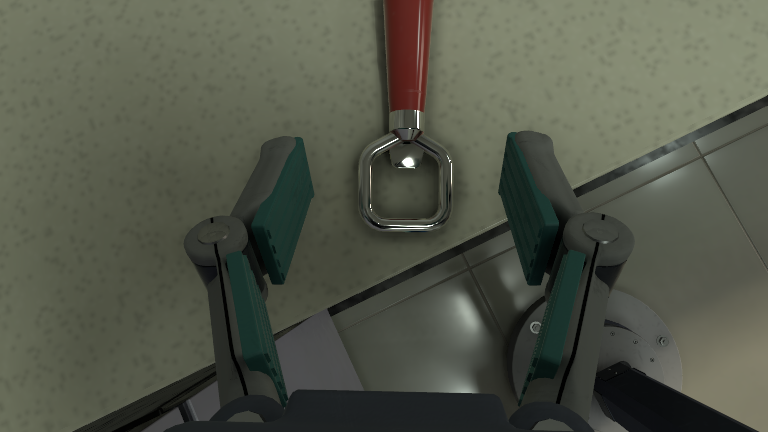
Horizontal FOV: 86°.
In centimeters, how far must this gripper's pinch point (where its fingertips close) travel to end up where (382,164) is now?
5.6

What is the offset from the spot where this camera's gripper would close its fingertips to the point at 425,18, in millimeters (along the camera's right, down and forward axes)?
(11, -73, 41)

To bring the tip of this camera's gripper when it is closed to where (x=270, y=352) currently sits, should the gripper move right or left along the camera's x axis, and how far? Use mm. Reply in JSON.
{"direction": "left", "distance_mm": 30}

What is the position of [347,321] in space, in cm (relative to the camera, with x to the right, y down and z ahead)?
(-8.6, 24.8, 97.4)

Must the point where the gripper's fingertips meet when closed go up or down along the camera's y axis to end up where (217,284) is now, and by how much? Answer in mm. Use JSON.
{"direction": "down", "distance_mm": 27}

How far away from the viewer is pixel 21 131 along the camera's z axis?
20.0cm

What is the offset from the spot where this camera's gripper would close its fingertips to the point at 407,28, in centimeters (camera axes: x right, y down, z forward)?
(0.3, -6.8, 3.9)

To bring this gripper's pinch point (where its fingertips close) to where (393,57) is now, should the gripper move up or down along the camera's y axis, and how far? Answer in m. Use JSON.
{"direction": "up", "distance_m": 0.057}

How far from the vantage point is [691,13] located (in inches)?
7.47

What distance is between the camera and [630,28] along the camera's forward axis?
19.1 cm

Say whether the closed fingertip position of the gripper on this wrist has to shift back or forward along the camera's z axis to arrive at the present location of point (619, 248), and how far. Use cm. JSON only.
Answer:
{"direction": "back", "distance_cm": 4.4}

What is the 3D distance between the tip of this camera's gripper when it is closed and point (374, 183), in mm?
55

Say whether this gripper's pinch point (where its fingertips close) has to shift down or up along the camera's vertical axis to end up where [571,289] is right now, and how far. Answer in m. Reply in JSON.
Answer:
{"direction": "down", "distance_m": 0.026}

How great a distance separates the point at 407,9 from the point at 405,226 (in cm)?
9.2

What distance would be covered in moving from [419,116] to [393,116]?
0.011 metres

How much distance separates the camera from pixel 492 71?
192 mm

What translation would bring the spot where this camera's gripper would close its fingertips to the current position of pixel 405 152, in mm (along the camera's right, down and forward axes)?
(3, -17, 46)

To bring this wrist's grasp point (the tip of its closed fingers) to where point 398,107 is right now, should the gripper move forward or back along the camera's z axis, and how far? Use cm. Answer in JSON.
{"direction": "forward", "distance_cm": 4.1}

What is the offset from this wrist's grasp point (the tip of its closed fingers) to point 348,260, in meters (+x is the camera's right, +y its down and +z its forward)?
(-0.023, 0.031, 0.051)
